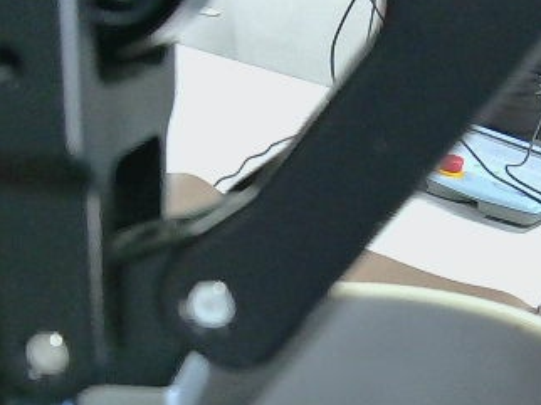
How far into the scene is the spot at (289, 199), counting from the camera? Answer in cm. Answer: 7.8 centimeters.
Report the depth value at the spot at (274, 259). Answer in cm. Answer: 8.0 centimeters.
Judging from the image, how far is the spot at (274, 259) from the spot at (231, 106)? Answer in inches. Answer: 46.5 inches.
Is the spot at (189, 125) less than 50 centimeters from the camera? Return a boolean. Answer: False
